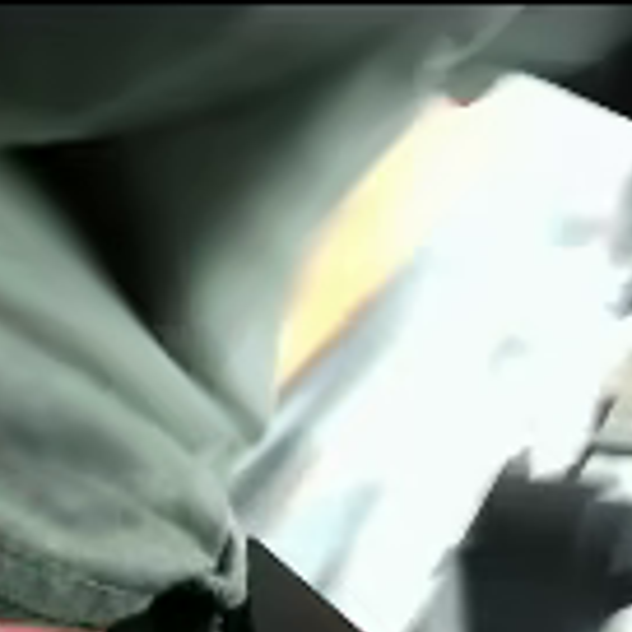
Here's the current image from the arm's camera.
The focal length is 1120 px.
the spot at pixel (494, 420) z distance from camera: 0.68 metres
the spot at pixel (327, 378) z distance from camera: 0.46 metres
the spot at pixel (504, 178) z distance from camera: 0.64 metres
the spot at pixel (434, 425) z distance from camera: 0.58 metres
